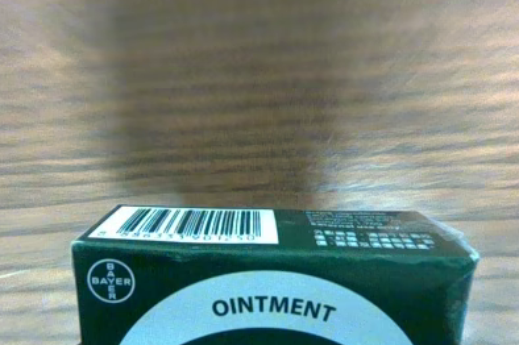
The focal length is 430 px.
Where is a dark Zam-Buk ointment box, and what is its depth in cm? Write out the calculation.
Pixel: (272, 318)
Edge pixels: (81, 320), (463, 320)
Apparent size = 463 − 81 = 382 px
Actual size ≈ 5.9 cm
Distance from the camera = focal length × actual size ÷ apparent size = 430 × 5.9 ÷ 382 = 6.6 cm
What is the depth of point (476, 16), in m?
0.125
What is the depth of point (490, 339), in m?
0.152
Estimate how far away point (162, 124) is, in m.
0.135
